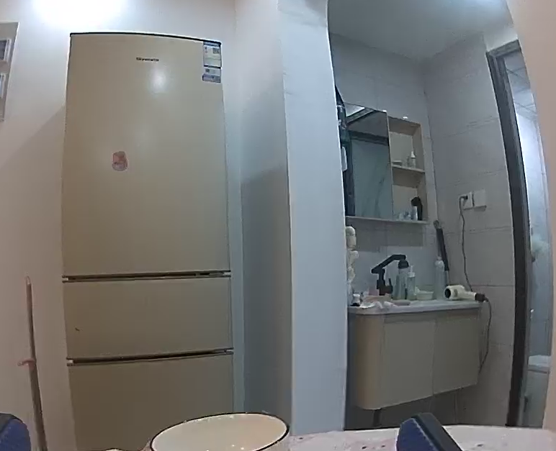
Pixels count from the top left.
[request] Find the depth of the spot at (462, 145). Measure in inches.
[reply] 92.0 in
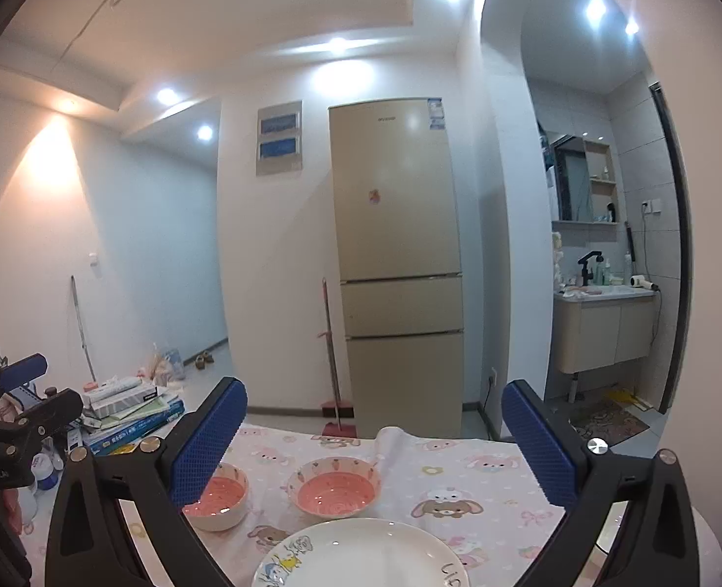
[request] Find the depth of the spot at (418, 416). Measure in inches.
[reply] 51.7 in
